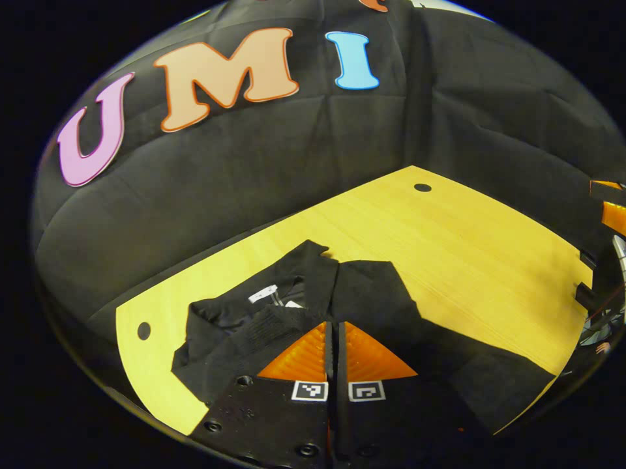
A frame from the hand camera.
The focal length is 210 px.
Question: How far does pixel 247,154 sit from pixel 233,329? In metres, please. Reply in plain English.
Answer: It's about 0.40 m.

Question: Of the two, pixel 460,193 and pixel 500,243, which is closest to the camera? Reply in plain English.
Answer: Pixel 500,243 is in front.

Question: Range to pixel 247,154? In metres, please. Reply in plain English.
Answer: The depth is 0.43 m.

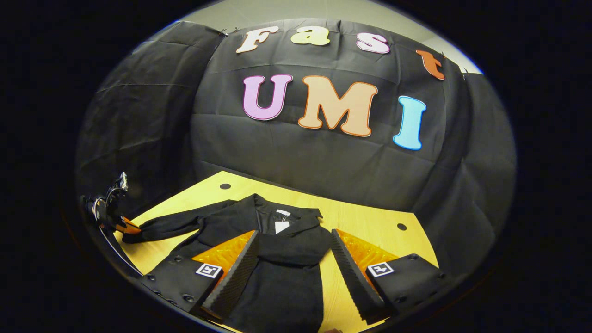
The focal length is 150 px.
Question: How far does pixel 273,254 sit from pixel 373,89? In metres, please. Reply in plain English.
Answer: It's about 0.81 m.

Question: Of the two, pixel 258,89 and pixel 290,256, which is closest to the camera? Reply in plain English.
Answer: Pixel 290,256 is in front.

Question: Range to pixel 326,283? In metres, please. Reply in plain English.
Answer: The depth is 0.29 m.

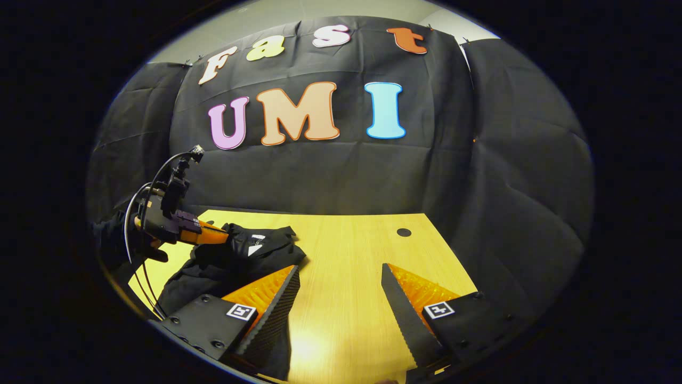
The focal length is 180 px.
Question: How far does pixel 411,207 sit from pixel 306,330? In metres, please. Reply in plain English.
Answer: It's about 0.70 m.

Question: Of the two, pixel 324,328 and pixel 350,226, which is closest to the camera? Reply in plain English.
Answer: Pixel 324,328 is in front.

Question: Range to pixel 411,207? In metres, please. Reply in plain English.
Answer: The depth is 0.76 m.

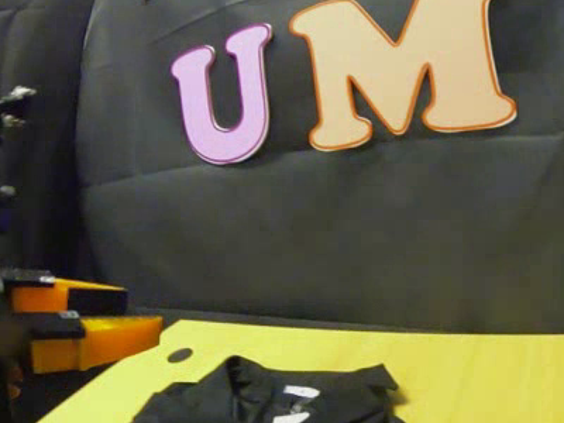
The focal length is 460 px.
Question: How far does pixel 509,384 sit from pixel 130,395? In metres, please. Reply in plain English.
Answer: It's about 0.61 m.

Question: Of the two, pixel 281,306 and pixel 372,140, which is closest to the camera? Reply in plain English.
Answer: Pixel 372,140 is in front.

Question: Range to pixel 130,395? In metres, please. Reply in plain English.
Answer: The depth is 0.71 m.

